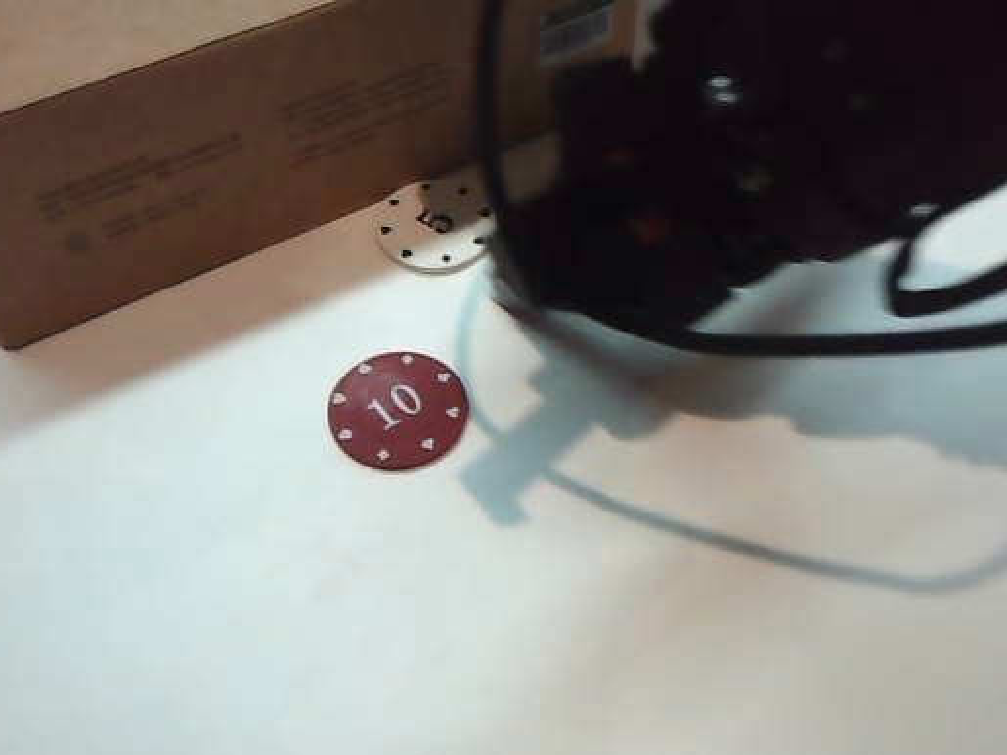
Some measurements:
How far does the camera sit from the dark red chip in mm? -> About 245 millimeters.
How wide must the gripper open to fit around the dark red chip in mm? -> Just about 39 millimeters.
